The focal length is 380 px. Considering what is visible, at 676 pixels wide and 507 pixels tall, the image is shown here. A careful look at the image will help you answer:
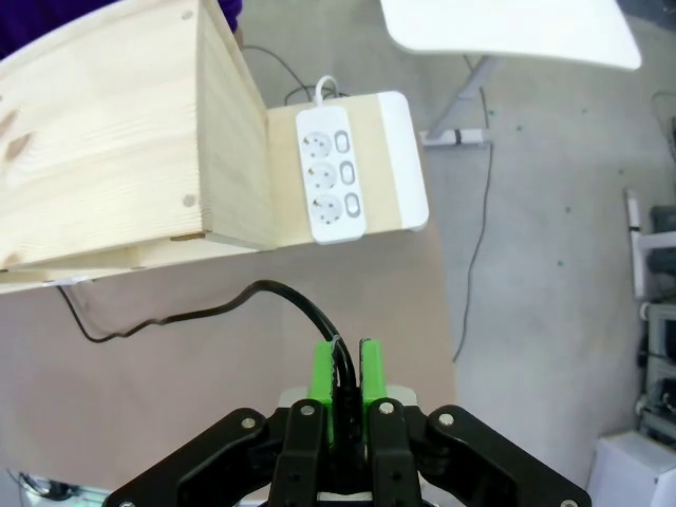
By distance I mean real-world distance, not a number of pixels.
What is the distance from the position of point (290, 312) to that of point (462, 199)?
1127 millimetres

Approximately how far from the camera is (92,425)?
55.5 centimetres

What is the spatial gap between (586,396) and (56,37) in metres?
2.043

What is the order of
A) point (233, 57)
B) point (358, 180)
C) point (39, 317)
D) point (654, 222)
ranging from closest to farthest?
point (233, 57) < point (358, 180) < point (39, 317) < point (654, 222)

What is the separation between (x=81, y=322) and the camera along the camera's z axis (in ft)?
1.826

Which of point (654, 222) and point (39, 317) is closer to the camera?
point (39, 317)

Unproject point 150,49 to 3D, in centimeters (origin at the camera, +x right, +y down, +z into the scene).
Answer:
(-13.3, -15.1, 21.9)

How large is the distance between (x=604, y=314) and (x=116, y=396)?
1.849m

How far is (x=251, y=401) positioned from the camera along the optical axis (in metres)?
0.557

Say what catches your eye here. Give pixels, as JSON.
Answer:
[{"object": "cable", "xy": [283, 288]}]

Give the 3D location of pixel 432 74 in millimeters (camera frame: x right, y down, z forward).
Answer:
(408, -814, 1498)

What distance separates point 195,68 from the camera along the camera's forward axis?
0.220m

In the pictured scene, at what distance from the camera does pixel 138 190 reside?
219 mm

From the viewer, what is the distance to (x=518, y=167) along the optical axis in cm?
147.1

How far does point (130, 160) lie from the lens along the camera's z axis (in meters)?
0.219

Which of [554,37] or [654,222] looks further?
[654,222]

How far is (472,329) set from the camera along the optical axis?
1.470 metres

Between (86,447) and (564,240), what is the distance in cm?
178.0
